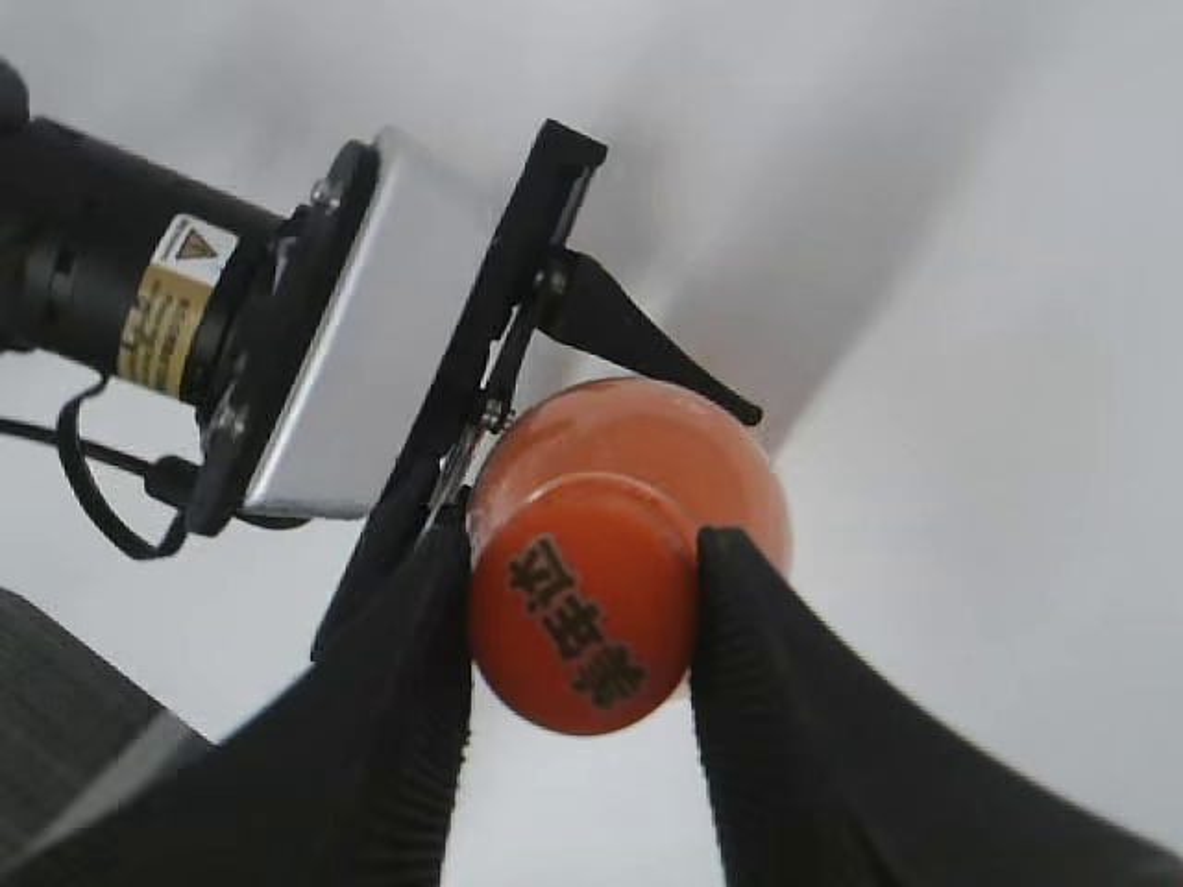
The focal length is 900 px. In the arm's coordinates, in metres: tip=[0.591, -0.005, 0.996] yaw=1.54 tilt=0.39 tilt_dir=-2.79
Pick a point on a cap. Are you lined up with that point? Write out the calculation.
Cap: pixel (583, 627)
Going straight down, the gripper lands at: (586, 599)
Offset right in the image ≈ 0.002 m
Offset up in the image ≈ 0.001 m
Image right, in the arm's axes = (cos(yaw), sin(yaw)) = (cos(1.54), sin(1.54)) = (0.031, 1.000)
Image up, in the arm's axes = (-sin(yaw), cos(yaw)) = (-1.000, 0.031)
Move = offset right × image right + offset up × image up = 0.002 × (0.031, 1.000) + 0.001 × (-1.000, 0.031) = (-0.001, 0.002) m
New position = tip + move = (0.591, -0.005) + (-0.001, 0.002) = (0.590, -0.003) m
Length of the move = √((-0.001)² + 0.002²) = 0.002 m
Lined up (within 0.02 m)? 0.002 < 0.02, so yes
